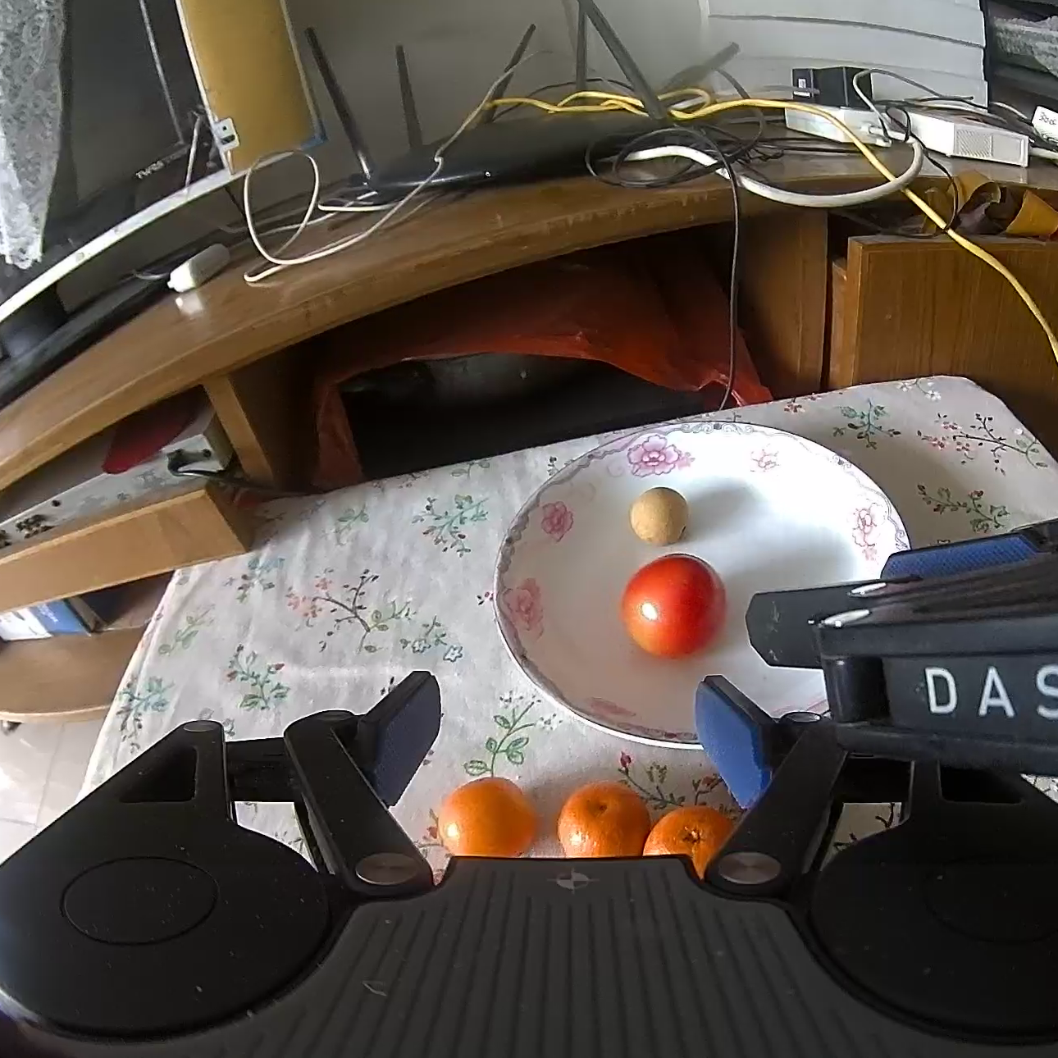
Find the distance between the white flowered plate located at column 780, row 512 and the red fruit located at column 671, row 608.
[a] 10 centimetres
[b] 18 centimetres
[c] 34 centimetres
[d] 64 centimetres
[a]
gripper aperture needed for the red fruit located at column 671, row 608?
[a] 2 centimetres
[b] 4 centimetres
[b]
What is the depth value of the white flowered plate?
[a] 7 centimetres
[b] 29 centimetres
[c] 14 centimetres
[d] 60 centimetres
[b]
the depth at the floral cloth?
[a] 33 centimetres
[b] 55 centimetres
[a]
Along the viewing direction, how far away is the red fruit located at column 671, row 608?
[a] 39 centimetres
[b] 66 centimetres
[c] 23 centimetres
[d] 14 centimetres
[c]
